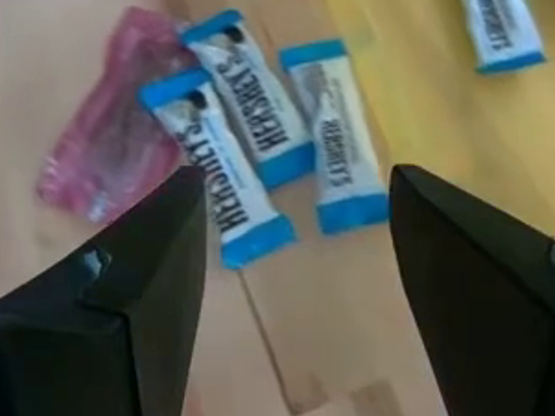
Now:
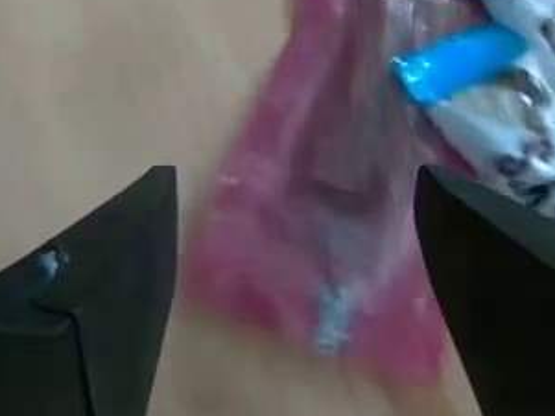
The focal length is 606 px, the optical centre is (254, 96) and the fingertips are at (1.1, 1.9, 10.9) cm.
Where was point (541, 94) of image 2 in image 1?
[203, 103]
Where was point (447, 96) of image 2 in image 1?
[160, 105]
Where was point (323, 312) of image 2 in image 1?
[94, 203]
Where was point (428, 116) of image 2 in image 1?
[154, 115]
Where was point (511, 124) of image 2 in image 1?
[184, 118]
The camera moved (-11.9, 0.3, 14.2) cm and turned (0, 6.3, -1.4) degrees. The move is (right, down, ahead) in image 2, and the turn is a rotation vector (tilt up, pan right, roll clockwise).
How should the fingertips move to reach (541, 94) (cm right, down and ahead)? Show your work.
Same point in image 1: (203, 103)
Lens distortion: small
With the camera's turn undone = (203, 103) rotated by (0, -6.3, 1.4) degrees = (135, 101)
Parallax in x = 135 − 541 = -406 px
Pixels from centre = 135 − 254 = -119 px
Depth = (focal length × move right − pixels from centre × move ahead) / parallax = (606 × (-11.9) − (-119) × 14.2) / (-406) = (-7211.4 − (-1689.8)) / (-406) = -5521.6 / (-406) = 13.6 cm
Right of the camera = (x − centre x) × depth / focal length = (541 − 254) × 13.6 / 606 = 6.4 cm
Down from the camera = (y − centre y) × depth / focal length = (94 − 96) × 13.6 / 606 = 0.0 cm
Offset = (right, down, depth) − fingertips = (6.4, 0.0, 13.6) − (1.1, 1.9, 10.9) = (5.3, -1.9, 2.7) cm
Between the fingers? no
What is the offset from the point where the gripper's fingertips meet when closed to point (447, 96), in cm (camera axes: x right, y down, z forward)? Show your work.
Same point in image 1: (160, 105)
Lens distortion: small
With the camera's turn undone = (160, 105) rotated by (0, -6.3, 1.4) degrees = (90, 102)
Parallax in x = 90 − 447 = -357 px
Pixels from centre = 90 − 254 = -164 px
Depth = (focal length × move right − pixels from centre × move ahead) / parallax = (606 × (-11.9) − (-164) × 14.2) / (-357) = (-7211.4 − (-2328.8)) / (-357) = -4882.6 / (-357) = 13.7 cm
Right of the camera = (x − centre x) × depth / focal length = (447 − 254) × 13.7 / 606 = 4.4 cm
Down from the camera = (y − centre y) × depth / focal length = (96 − 96) × 13.7 / 606 = 0.0 cm
Offset = (right, down, depth) − fingertips = (4.4, 0.0, 13.7) − (1.1, 1.9, 10.9) = (3.3, -1.9, 2.8) cm
Between the fingers? no
